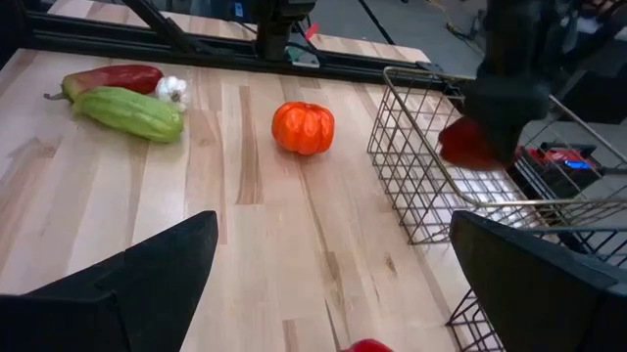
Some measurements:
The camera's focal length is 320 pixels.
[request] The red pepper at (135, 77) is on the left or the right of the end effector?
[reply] left
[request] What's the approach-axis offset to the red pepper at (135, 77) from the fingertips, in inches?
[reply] 13
